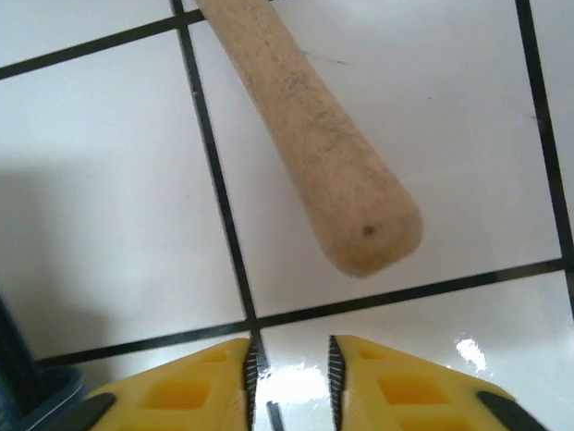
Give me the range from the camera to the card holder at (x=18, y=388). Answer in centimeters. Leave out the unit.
10.6
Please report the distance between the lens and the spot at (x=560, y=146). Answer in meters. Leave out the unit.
0.107
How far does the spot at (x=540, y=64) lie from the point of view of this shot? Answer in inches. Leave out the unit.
4.2
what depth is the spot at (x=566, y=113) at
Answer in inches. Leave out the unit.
4.2
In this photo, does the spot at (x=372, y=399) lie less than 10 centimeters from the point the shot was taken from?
yes
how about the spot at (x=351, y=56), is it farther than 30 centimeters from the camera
no
